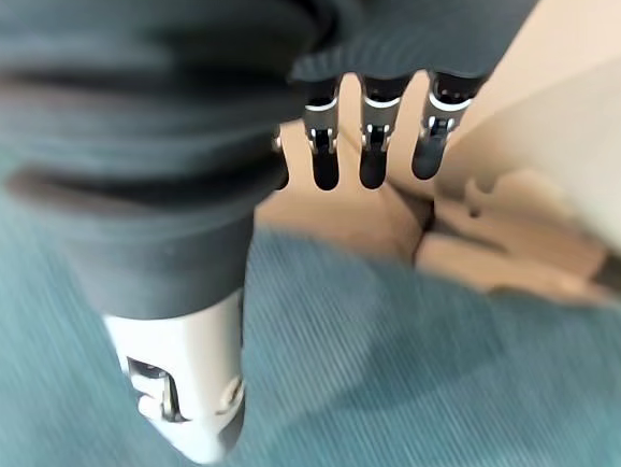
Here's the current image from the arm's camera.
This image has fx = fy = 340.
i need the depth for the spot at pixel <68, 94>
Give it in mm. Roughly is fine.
44 millimetres.
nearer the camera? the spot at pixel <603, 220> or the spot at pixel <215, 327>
The spot at pixel <215, 327>.
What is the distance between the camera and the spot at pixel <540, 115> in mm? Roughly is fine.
180 millimetres.
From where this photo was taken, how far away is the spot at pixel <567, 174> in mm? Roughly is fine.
182 millimetres.
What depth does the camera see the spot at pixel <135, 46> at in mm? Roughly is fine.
41 millimetres.
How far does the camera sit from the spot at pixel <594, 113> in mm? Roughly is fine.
162 millimetres.
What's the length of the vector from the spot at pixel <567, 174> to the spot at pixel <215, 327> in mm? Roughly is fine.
197 millimetres.
